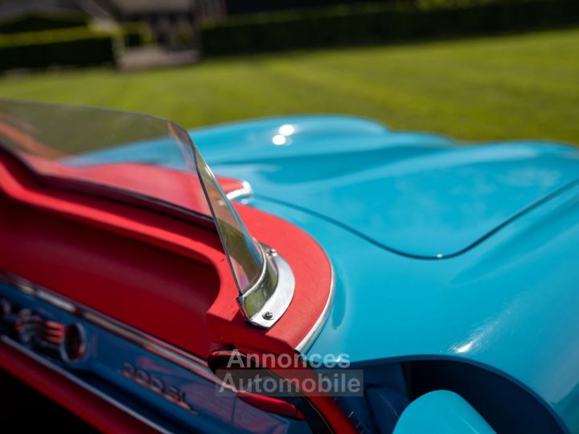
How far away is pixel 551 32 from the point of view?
56.7ft

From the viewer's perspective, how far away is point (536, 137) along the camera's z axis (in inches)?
221

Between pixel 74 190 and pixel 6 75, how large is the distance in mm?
21984

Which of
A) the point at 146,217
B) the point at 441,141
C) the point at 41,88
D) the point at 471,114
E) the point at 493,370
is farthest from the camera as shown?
the point at 41,88

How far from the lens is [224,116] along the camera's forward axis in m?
8.30

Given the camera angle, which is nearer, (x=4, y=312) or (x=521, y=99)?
(x=4, y=312)

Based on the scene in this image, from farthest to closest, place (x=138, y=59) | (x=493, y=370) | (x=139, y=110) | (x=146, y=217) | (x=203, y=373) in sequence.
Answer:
(x=138, y=59)
(x=139, y=110)
(x=146, y=217)
(x=203, y=373)
(x=493, y=370)

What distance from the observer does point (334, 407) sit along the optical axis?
1047mm

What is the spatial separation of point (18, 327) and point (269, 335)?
1119 millimetres

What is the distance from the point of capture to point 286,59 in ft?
55.5

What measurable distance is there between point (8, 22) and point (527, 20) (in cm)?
2532

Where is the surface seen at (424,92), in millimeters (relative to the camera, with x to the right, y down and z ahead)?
(2129, -1963, 8969)

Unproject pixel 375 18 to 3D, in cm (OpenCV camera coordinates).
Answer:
(308, -710, 2023)

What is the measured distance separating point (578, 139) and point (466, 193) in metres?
4.42

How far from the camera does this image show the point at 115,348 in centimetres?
150

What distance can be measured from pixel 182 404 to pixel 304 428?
361 millimetres

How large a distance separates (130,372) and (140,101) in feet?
32.3

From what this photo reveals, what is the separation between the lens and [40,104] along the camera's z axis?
6.30ft

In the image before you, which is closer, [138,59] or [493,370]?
[493,370]

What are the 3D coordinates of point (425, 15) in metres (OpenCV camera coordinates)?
(4.76, -7.04, 19.83)

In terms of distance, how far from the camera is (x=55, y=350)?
168 centimetres

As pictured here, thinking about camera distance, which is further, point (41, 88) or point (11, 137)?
point (41, 88)

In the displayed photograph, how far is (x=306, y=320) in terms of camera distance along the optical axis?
3.58 ft
